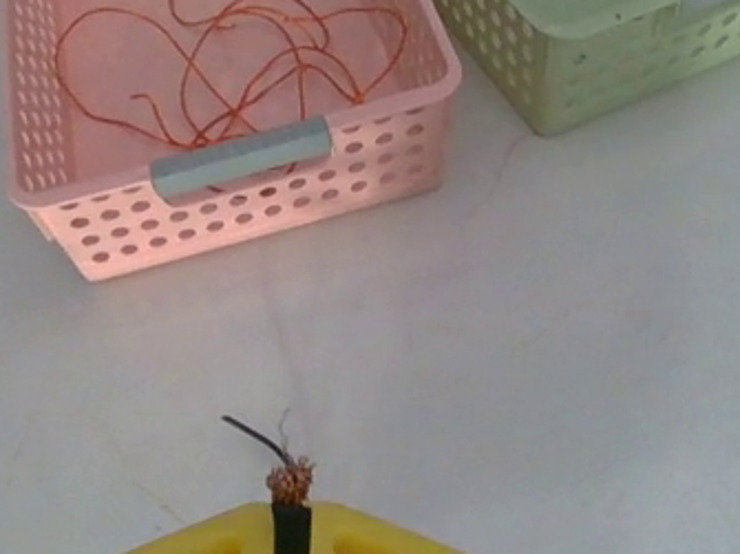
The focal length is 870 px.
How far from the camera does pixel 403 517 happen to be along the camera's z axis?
364 mm

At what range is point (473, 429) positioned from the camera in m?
0.382

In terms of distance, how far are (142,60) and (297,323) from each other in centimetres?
21.3

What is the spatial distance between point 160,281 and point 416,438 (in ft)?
0.501

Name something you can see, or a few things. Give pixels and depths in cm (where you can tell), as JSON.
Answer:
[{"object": "green basket", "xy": [608, 29], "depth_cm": 39.3}, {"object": "pink basket", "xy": [233, 162], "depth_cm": 36.9}, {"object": "black cable", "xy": [290, 475]}]

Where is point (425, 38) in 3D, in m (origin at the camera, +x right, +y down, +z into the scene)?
(0.026, -0.114, 0.415)

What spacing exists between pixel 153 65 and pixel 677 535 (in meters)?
0.376

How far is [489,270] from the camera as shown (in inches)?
16.69

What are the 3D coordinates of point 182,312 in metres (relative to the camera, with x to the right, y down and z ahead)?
(-0.093, 0.017, 0.426)

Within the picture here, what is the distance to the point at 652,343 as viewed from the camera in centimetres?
39.7

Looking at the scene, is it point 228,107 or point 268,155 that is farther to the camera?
point 228,107

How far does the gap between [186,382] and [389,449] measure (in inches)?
3.94

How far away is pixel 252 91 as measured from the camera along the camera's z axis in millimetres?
495

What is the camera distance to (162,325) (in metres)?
0.423

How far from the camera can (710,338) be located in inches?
15.59

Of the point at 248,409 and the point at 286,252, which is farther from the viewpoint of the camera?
the point at 286,252

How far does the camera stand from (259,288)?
42.9 cm

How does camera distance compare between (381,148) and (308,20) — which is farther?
(308,20)
